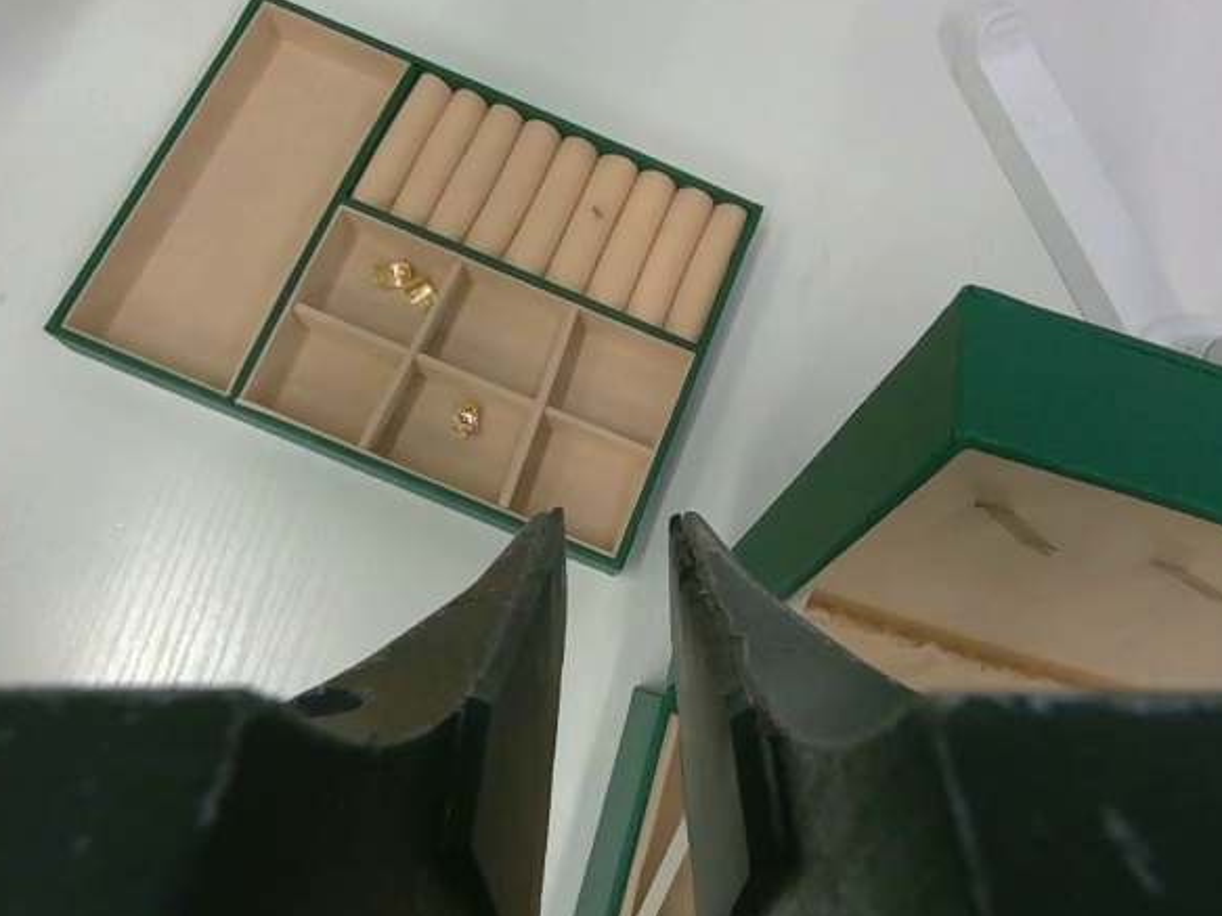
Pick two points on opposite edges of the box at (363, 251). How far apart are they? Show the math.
True size ≈ 21.4 cm
Edge pixels: (151, 162), (690, 390)
Apparent size = √((690 − 151)² + (390 − 162)²) = 585 px
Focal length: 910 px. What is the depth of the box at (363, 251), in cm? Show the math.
Distance = focal length × true size ÷ apparent size = 910 × 21.4 ÷ 585 = 33.3 cm
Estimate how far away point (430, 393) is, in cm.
33.8
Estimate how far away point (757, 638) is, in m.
0.091
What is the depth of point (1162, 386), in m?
0.137
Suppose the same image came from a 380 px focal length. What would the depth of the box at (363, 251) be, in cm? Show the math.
Distance = focal length × true size ÷ apparent size = 380 × 21.4 ÷ 585 = 13.9 cm
